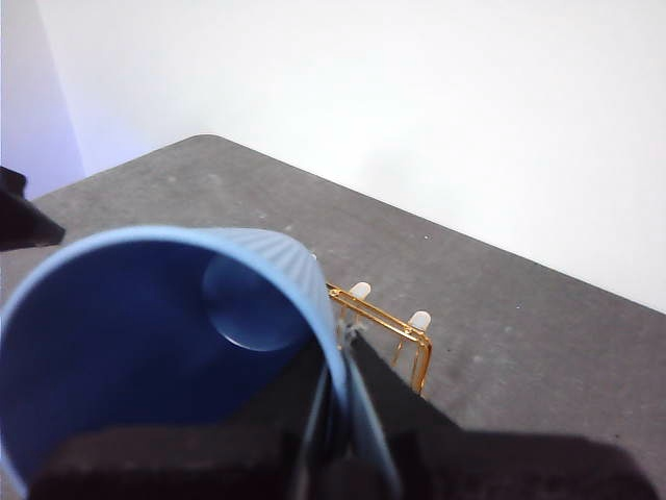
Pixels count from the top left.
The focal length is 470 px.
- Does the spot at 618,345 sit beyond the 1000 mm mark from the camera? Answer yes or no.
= No
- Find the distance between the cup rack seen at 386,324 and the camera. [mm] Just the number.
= 478
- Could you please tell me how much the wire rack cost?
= Sorry, the photo can't show its price.
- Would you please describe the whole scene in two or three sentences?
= A blue cup with a ribbed outside is close to the camera, with its open mouth facing the viewer. Behind it, a gold-coloured wire rack with whitish rounded tips stands on a flat surface. Dark, blurry parts that look like a gripper show at the bottom of the view, and a plain wall fills the background.
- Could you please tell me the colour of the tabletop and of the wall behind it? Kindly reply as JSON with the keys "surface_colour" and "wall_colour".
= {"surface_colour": "grey", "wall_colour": "white"}
